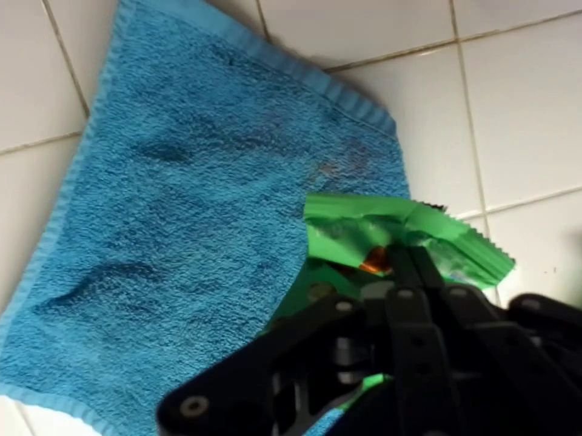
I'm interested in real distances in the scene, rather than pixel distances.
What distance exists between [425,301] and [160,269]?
0.188 metres

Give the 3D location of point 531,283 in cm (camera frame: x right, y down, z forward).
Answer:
(16.9, 4.6, 29.9)

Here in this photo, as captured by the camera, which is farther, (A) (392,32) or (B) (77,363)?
(B) (77,363)

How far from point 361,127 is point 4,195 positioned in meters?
0.214

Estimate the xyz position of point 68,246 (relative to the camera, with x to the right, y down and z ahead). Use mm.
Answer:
(-131, 17, 275)

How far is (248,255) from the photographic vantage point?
0.280m

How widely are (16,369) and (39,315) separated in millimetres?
44

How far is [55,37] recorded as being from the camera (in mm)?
258

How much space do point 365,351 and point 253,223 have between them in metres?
0.166

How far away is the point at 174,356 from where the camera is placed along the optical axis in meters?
0.275

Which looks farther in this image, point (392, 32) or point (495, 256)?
point (392, 32)

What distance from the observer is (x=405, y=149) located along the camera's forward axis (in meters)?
0.275

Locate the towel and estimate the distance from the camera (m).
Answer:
(179,206), 0.269 m

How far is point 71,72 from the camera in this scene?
0.262 metres

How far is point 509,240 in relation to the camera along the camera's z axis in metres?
0.291

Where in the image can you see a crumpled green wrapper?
[355,218]

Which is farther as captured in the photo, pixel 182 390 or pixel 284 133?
pixel 284 133

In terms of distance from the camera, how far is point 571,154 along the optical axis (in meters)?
0.276

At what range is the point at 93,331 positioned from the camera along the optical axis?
0.280 metres
